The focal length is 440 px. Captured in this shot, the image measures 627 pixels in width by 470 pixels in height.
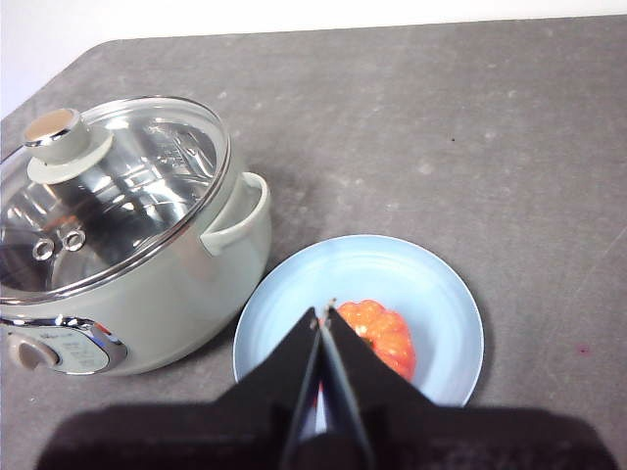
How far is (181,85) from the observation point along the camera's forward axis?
0.739 meters

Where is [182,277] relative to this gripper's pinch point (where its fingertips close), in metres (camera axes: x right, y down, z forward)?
(-0.102, 0.007, 0.192)

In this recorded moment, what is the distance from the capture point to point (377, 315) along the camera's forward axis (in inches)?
12.68

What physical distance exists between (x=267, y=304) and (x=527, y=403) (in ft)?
0.727

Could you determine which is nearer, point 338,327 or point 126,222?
point 338,327

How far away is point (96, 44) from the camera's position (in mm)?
961

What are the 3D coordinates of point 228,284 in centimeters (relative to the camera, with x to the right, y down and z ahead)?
(-7.6, 4.2, 36.3)

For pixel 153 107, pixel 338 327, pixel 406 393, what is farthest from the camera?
pixel 153 107

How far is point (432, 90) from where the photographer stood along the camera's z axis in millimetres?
584

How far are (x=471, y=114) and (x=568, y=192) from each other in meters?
0.161

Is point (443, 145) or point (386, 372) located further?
point (443, 145)

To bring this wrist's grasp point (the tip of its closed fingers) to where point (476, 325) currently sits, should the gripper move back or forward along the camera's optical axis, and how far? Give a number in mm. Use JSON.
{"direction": "forward", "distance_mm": 206}

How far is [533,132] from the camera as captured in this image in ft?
1.614

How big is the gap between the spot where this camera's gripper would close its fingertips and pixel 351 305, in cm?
20.4

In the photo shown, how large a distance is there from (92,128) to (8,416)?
0.271m

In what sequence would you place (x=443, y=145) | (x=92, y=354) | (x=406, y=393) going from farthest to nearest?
1. (x=443, y=145)
2. (x=92, y=354)
3. (x=406, y=393)

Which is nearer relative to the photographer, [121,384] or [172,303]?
[172,303]

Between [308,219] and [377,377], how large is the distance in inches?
15.52

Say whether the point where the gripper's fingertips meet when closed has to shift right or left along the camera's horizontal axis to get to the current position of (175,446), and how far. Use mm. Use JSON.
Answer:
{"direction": "left", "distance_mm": 17}

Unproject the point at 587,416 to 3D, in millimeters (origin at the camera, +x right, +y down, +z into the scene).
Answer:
(182, 126, 303)

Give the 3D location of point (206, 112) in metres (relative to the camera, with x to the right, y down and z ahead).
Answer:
(-0.104, -0.110, 0.400)

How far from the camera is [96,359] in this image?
334mm

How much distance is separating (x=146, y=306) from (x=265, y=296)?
0.112 meters

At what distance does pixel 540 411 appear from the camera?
0.059m

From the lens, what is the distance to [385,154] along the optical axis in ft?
1.712

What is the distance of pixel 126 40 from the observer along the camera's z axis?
92.7 cm

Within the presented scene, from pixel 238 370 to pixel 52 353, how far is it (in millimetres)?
137
